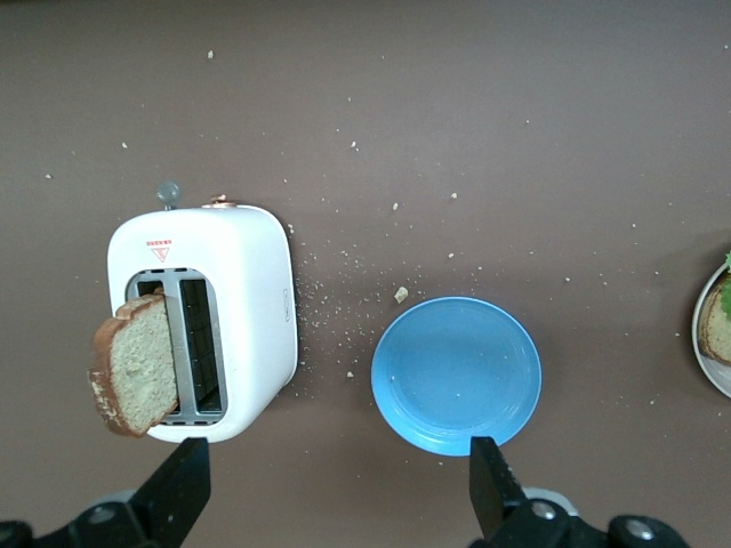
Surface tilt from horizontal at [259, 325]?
roughly 88°
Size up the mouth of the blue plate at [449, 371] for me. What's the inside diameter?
roughly 18.6 centimetres
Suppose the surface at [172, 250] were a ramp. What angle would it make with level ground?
roughly 3°
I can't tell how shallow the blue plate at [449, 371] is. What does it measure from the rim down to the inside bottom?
roughly 1.8 centimetres
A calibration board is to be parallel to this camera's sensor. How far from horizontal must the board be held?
roughly 11°
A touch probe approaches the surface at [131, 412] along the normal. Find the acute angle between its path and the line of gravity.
roughly 89°
